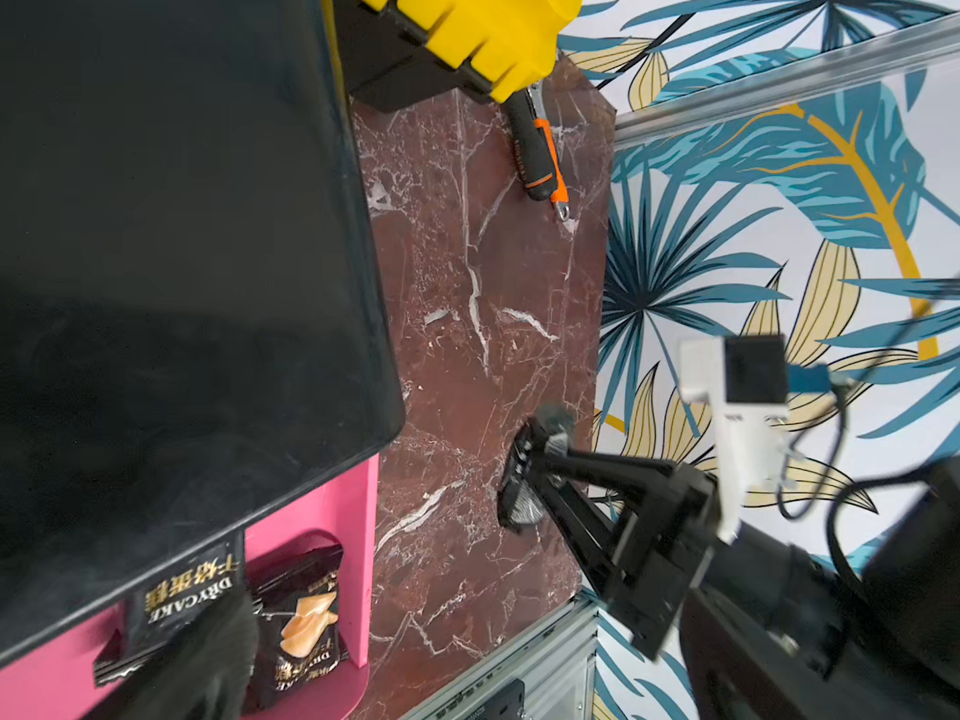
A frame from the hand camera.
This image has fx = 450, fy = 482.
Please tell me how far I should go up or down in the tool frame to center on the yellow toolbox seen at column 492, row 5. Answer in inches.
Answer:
The up/down move of the end effector in its own frame that lines it up with the yellow toolbox seen at column 492, row 5 is 5.3 in up.
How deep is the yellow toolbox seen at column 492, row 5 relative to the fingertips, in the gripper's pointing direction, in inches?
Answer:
Along where the gripper points, the separation between its tips and the yellow toolbox seen at column 492, row 5 is 8.8 in.
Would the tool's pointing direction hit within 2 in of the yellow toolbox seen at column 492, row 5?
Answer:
no
